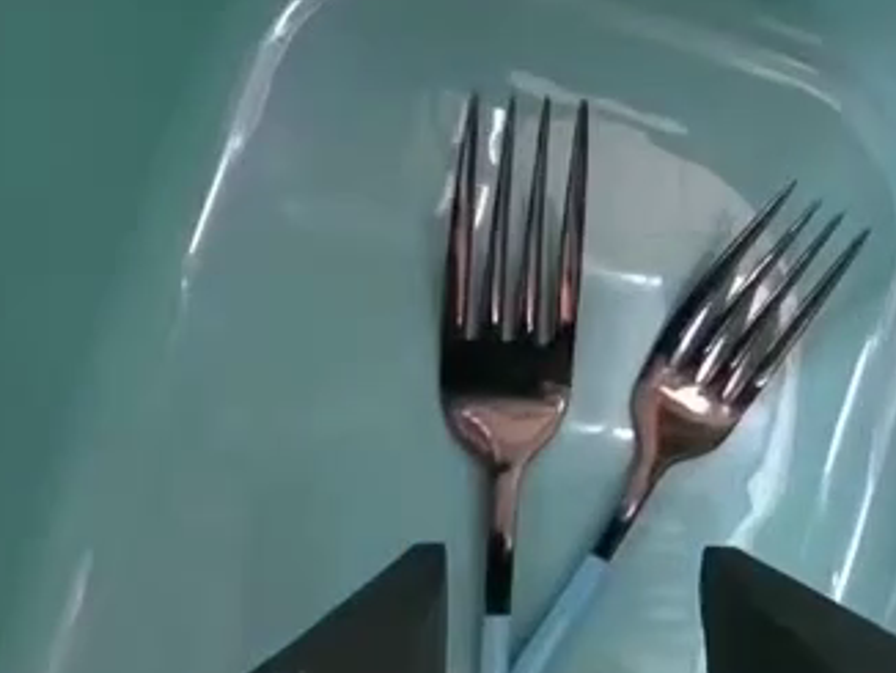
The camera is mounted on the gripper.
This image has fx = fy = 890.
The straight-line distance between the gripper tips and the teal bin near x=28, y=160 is 11.4 centimetres.
